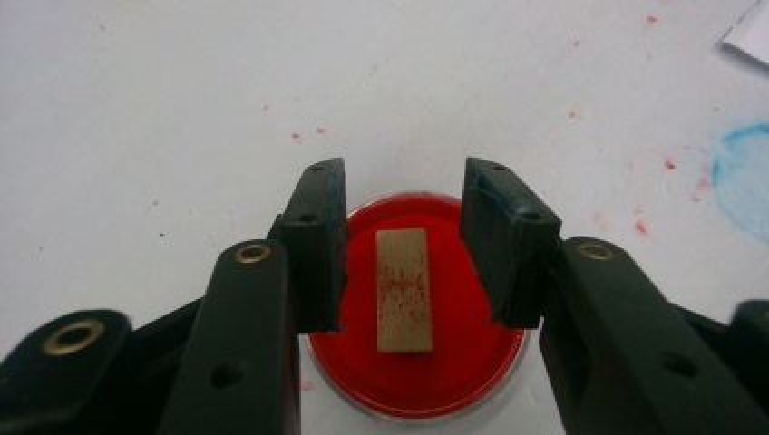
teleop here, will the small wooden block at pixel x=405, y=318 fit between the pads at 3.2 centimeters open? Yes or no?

yes

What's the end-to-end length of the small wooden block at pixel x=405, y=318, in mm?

It comes to about 34 millimeters.

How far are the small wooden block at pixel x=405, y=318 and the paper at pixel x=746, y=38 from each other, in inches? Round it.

Approximately 7 inches.

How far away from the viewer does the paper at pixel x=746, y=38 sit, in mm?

The depth is 163 millimeters.

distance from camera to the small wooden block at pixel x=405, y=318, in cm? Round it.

Somewhere near 11 centimeters.

